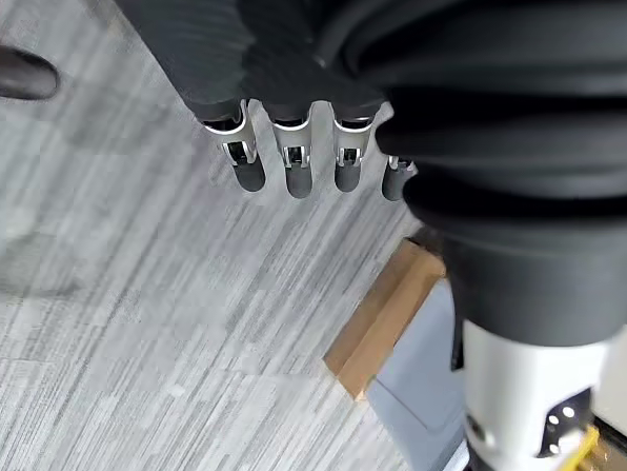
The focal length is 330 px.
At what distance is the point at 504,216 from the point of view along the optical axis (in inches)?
2.18

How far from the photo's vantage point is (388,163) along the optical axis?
152 millimetres

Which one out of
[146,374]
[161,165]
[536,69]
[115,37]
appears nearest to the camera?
[536,69]

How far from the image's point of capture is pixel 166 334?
2.031 feet

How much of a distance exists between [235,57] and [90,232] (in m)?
0.519

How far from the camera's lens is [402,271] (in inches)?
34.04

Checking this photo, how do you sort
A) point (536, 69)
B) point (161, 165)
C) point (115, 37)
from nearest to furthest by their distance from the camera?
point (536, 69) < point (115, 37) < point (161, 165)

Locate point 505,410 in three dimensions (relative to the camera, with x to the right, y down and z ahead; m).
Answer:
(0.040, 0.037, 0.066)

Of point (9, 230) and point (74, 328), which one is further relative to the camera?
point (74, 328)

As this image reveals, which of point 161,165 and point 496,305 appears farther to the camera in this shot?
point 161,165

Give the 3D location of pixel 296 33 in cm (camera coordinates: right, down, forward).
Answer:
(-0.3, -3.9, 6.7)

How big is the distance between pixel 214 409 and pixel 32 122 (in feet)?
2.192

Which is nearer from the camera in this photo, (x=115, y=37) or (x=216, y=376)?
(x=115, y=37)

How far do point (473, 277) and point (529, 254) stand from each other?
0.039ft

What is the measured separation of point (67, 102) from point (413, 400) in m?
0.803

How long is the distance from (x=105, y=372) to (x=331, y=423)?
80.6 centimetres

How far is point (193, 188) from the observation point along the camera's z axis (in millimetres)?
536

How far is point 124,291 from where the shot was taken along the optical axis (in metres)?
0.547

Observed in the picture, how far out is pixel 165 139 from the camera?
0.490m

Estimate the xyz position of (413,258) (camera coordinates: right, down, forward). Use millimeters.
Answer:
(265, 62, 860)

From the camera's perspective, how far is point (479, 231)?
5.9 centimetres

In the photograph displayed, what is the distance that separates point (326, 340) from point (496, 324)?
0.865 metres

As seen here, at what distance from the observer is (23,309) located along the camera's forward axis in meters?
0.482
